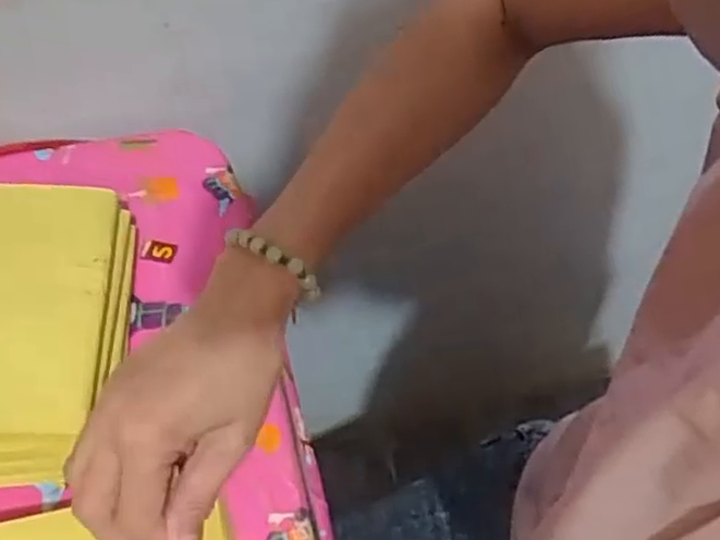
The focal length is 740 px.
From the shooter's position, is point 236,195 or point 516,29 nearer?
point 516,29

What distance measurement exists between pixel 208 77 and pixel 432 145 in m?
0.22

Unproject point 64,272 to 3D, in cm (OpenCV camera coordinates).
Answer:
(-17.0, 0.2, 41.9)

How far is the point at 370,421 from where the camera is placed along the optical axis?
1.22 m

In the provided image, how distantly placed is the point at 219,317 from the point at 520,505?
29.3 cm

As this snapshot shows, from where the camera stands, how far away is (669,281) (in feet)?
1.06

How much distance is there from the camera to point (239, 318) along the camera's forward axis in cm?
34.6

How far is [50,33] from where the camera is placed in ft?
1.56

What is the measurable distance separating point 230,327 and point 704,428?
0.653ft

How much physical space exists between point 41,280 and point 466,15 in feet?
0.91

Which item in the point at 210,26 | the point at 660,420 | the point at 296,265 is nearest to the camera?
the point at 660,420

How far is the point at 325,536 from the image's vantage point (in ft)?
1.49

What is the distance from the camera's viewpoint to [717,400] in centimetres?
23.6

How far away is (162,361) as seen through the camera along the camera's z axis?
1.117 ft

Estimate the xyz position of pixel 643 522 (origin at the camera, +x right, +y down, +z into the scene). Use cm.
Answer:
(10.8, 9.6, 29.5)

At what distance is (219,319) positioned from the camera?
34.8cm

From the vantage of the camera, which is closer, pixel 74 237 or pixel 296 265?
pixel 296 265

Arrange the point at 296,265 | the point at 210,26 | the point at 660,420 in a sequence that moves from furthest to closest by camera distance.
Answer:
the point at 210,26 → the point at 296,265 → the point at 660,420

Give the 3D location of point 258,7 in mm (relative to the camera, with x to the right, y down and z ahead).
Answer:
(-69, -180, 494)

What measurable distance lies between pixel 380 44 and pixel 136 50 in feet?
0.58

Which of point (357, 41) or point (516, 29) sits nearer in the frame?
point (516, 29)

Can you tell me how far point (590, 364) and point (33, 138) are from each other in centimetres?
93.6

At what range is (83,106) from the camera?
1.731 feet
